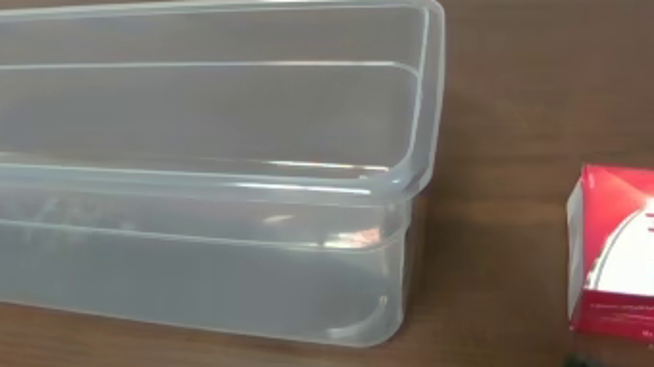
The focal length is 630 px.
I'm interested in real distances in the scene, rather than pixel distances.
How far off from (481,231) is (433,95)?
0.357 feet

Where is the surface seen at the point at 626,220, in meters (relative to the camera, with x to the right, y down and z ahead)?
(0.115, 0.014, 0.261)

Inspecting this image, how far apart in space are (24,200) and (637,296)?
22.5 cm

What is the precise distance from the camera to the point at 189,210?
0.204 m

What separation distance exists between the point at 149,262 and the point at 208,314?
38mm

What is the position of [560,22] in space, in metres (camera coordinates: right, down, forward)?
(0.152, -0.107, 0.434)

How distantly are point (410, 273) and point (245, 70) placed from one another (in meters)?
0.125

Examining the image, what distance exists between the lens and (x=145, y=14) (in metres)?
0.289

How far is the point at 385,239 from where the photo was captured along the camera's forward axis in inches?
8.01

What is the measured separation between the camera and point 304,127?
0.325 meters

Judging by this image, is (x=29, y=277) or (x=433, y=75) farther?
(x=29, y=277)

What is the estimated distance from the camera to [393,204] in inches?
7.45

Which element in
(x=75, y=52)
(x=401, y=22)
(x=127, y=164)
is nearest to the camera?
(x=401, y=22)

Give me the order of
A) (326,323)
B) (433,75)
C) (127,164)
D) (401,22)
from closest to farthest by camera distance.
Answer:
(433,75), (326,323), (401,22), (127,164)

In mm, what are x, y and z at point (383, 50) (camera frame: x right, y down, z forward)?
(24, -59, 284)

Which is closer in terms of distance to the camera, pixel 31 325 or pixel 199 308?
pixel 199 308

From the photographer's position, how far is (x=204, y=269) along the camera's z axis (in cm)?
23.2

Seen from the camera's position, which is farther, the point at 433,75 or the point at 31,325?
the point at 31,325

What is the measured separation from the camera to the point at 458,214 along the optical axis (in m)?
0.314

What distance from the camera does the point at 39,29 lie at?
30.1 centimetres

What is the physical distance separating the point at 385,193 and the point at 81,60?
202 mm

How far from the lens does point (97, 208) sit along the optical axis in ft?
0.701

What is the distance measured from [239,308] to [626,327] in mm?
147
